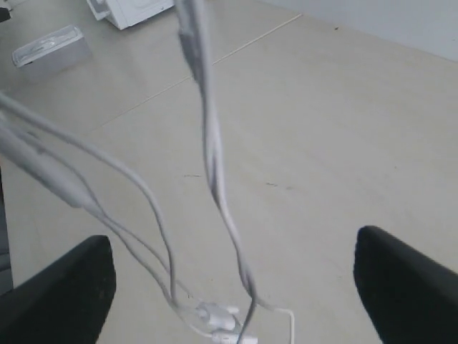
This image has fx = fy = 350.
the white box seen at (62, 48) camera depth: 36.2 inches
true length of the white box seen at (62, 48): 6.9 inches
